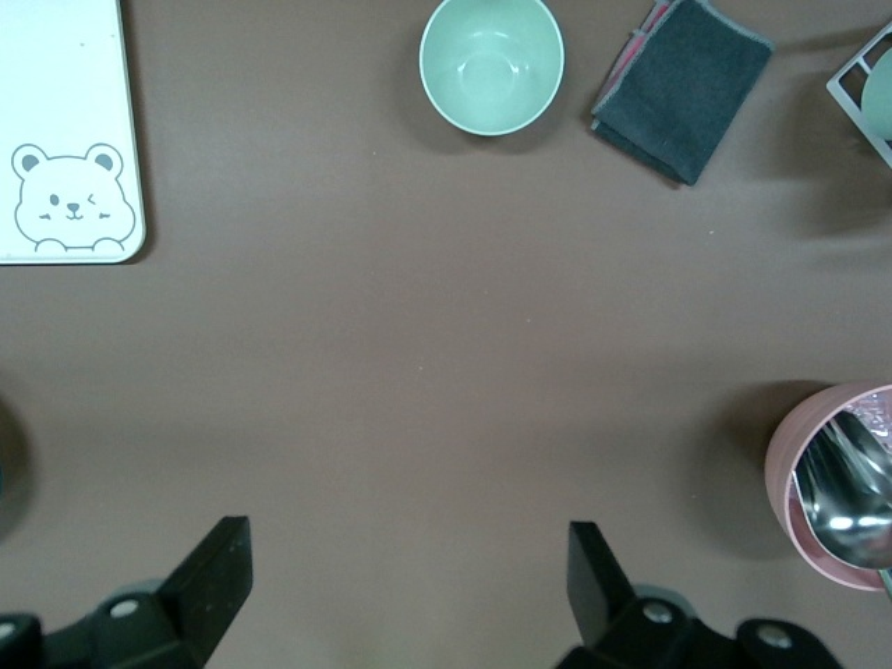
[request] Is the green bowl at (491,59) left or right of the robot hand?
[a] left [b] right
[reply] b
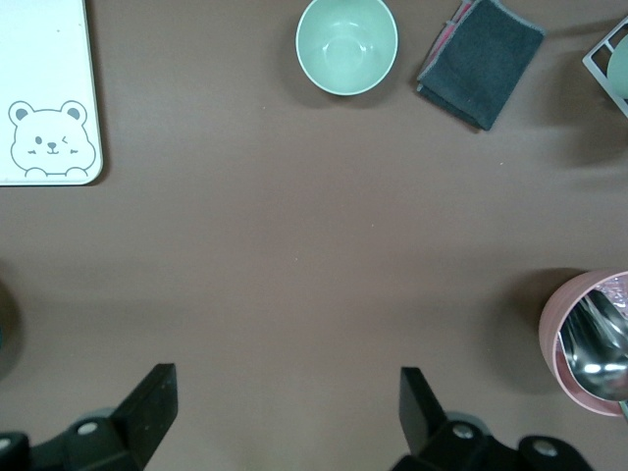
[request] Is the green bowl at (347,39) left or right of the robot hand?
[a] left [b] right
[reply] b
